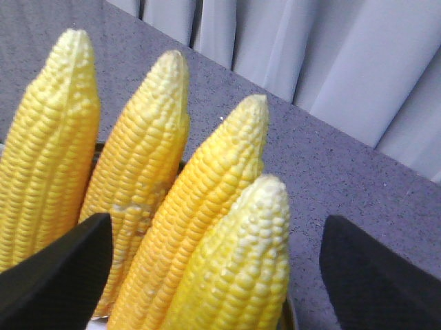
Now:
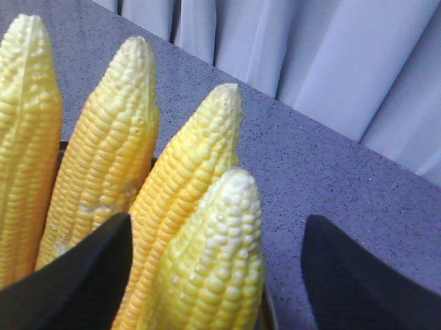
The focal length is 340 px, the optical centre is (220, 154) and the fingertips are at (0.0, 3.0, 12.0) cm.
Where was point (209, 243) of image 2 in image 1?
[241, 243]
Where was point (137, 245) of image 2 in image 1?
[166, 243]
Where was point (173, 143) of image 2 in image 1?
[203, 148]
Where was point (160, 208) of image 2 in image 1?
[190, 209]
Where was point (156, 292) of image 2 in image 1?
[188, 287]
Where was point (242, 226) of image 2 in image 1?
[272, 228]
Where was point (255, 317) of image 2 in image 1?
[279, 313]
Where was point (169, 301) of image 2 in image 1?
[201, 295]
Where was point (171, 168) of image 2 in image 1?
[201, 172]
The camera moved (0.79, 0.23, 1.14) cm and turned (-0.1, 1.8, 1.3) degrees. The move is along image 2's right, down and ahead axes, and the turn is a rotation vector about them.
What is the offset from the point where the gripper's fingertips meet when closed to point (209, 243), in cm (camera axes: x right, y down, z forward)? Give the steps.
Same point in image 1: (241, 243)
Lens distortion: small
Corrected for the turn = (241, 243) rotated by (0.1, -1.8, -1.3) degrees = (232, 242)
Disparity in x = 232 - 209 = 23 px
Pixels from centre = 232 - 220 = 12 px
Depth = (focal length · move right - pixels from centre · move ahead) / disparity = (340 · 0.79 - 12 · 1.14) / 23 = (268.6 - 13.68) / 23 = 254.92 / 23 = 11.1 cm
Right of the camera = (x - centre x) · depth / focal length = (209 - 220) · 11.1 / 340 = -0.4 cm
Down from the camera = (y - centre y) · depth / focal length = (243 - 154) · 11.1 / 340 = 2.9 cm
From the fingertips = (right, down, depth) - fingertips = (-0.4, 2.9, 11.1) - (0.0, 3.0, 12.0) = (-0.4, -0.1, -0.9) cm
Between the fingers? yes
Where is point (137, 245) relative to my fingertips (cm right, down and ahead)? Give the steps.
Same point in image 1: (166, 243)
Lens distortion: small
Corrected for the turn = (166, 243) rotated by (0.1, -1.8, -1.3) degrees = (157, 244)
Disparity in x = 157 - 137 = 20 px
Pixels from centre = 157 - 220 = -63 px
Depth = (focal length · move right - pixels from centre · move ahead) / disparity = (340 · 0.79 - (-63) · 1.14) / 20 = (268.6 - (-71.82)) / 20 = 340.42 / 20 = 17.0 cm
Right of the camera = (x - centre x) · depth / focal length = (137 - 220) · 17.0 / 340 = -4.2 cm
Down from the camera = (y - centre y) · depth / focal length = (245 - 154) · 17.0 / 340 = 4.5 cm
From the fingertips = (right, down, depth) - fingertips = (-4.2, 4.5, 17.0) - (0.0, 3.0, 12.0) = (-4.2, 1.5, 5.0) cm
Between the fingers? no
